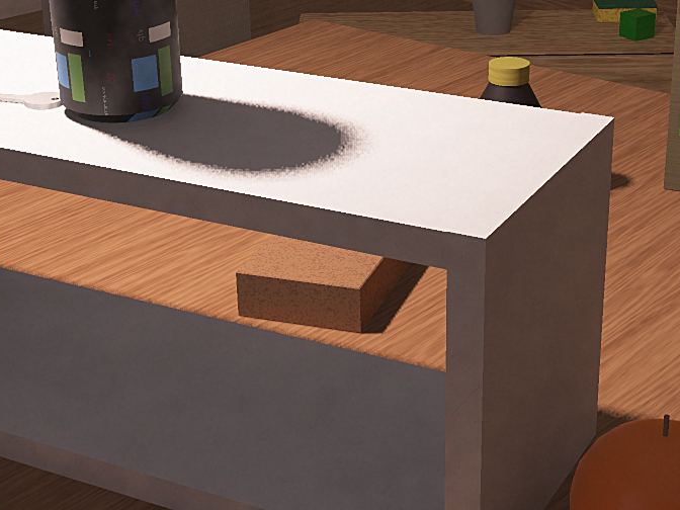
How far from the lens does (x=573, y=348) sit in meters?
0.72

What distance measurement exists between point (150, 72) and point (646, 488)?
31.3cm

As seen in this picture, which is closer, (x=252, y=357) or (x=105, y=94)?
(x=105, y=94)

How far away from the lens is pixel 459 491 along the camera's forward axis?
64.1 cm

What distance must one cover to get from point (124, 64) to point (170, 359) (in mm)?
209

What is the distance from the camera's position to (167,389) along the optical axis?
81.5 cm

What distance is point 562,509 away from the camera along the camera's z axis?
72.8 cm

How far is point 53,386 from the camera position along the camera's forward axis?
82.2cm

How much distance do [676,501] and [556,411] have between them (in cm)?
10.5

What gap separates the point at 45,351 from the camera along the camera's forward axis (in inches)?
33.85

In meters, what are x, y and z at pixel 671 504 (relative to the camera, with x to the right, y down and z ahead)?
(0.145, 0.109, 0.623)

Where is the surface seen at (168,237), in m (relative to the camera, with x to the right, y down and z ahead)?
(-0.126, -0.013, 1.052)

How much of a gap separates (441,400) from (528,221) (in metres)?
0.20

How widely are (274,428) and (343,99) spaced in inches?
7.12

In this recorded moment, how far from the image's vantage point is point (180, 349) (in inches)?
33.77

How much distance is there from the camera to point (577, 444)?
0.76m

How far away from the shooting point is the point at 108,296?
925 mm

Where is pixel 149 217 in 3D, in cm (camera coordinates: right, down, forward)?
(-14.5, -2.9, 108.8)

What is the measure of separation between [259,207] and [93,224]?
468 mm
